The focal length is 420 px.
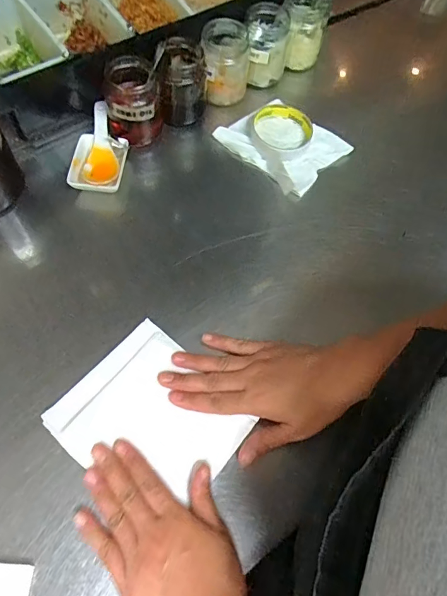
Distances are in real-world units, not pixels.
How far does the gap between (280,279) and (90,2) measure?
0.442 metres

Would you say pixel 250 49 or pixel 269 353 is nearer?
pixel 269 353

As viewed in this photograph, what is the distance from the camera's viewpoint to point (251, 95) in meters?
0.614

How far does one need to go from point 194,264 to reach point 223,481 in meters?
0.231

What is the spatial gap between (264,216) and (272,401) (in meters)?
0.239

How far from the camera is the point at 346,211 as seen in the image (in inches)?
20.51

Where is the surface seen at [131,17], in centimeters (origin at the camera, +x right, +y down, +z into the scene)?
(-13.2, -40.0, 59.7)

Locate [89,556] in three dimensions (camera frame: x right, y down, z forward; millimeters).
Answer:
(-111, 214, 347)

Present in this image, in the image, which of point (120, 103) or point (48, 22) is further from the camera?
point (48, 22)

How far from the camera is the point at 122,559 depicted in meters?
0.326

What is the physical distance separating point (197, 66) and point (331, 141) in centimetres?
20.0

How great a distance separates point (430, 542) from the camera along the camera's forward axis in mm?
177

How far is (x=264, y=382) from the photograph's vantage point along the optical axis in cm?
38.1

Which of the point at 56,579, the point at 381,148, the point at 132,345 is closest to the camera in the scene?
the point at 56,579

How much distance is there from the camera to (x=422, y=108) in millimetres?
930

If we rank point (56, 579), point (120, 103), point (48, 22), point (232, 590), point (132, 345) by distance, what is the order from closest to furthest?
point (232, 590) < point (56, 579) < point (132, 345) < point (120, 103) < point (48, 22)

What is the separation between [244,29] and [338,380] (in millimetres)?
452

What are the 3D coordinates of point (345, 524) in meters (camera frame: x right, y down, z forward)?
(0.065, 0.120, 0.222)

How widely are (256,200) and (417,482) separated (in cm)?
40.3

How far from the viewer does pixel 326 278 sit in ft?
1.550

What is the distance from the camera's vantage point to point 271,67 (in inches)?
22.70

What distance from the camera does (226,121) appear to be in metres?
0.601
